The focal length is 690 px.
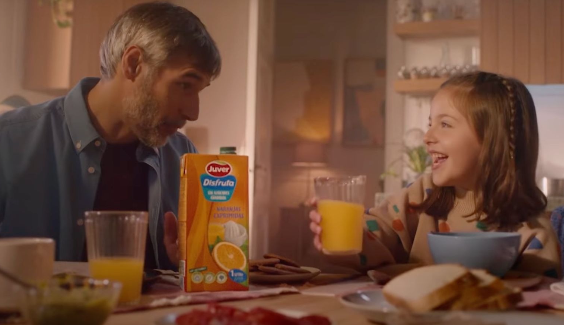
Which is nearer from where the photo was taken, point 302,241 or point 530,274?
point 530,274

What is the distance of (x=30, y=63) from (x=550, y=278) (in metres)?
4.48

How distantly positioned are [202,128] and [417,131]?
58.1 inches

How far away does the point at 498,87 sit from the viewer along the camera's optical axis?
1692mm

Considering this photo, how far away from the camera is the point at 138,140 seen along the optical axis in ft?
6.52

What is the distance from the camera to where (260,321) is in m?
0.72

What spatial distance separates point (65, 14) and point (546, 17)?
10.7ft

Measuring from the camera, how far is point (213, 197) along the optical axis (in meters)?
1.14

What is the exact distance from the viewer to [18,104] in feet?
14.7

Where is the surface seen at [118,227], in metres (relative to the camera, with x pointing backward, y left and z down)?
(-1.02, 0.24, 0.10)

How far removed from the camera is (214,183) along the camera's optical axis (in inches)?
45.1

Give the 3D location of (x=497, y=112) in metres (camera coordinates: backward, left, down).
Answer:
(-1.67, -0.52, -0.12)

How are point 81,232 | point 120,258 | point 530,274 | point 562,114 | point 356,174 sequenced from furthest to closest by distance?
point 356,174 > point 562,114 > point 81,232 > point 530,274 > point 120,258

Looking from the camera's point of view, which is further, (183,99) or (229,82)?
(229,82)

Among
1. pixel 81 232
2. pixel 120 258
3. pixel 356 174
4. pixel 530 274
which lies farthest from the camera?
pixel 356 174

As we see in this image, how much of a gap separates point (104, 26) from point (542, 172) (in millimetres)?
3082

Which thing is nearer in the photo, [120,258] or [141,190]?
[120,258]

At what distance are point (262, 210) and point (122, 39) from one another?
298cm

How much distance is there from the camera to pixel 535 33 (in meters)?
4.11

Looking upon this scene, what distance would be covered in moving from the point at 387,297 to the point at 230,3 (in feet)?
13.9

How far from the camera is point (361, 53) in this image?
6.19m

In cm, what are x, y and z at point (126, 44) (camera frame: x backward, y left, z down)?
(-191, 43, -32)

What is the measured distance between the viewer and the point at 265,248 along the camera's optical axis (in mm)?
4909
